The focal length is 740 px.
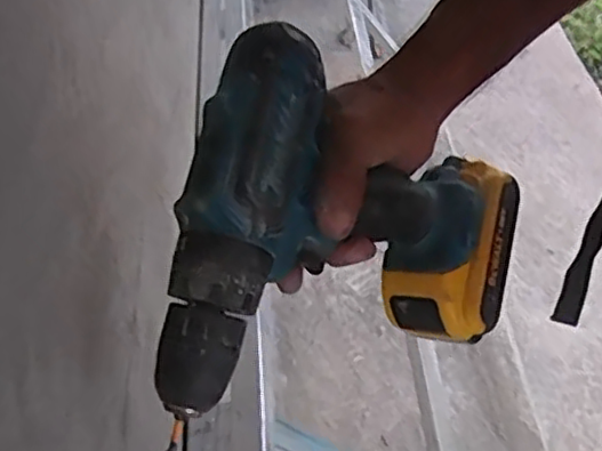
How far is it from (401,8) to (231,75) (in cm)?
180.3

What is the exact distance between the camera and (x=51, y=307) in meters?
0.347

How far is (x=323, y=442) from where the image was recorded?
1.247 meters

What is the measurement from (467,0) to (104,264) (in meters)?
0.262

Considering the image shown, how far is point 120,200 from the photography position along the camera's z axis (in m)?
0.492

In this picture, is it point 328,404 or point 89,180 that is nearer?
point 89,180

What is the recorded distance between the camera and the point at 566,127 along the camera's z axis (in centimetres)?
174.9

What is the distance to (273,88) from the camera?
356 mm

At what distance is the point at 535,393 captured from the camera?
1322mm

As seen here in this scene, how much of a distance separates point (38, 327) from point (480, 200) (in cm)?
25.9

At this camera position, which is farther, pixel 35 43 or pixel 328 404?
pixel 328 404

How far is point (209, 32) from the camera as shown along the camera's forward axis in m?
0.938

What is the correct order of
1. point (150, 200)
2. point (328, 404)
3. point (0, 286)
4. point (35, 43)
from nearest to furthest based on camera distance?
point (0, 286)
point (35, 43)
point (150, 200)
point (328, 404)

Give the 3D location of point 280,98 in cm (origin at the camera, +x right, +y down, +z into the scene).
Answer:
(-1.0, -6.1, 35.7)

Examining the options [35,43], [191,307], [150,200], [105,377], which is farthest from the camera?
[150,200]

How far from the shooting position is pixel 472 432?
1.251m

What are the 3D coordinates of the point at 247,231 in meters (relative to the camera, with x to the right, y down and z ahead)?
(-0.025, 0.003, 0.343)

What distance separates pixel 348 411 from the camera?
128.8 centimetres

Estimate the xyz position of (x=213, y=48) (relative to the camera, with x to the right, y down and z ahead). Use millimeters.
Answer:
(-111, -224, 935)

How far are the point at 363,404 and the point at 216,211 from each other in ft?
3.348

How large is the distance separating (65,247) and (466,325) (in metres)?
0.234

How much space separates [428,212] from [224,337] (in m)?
0.160

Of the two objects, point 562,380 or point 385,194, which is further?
point 562,380
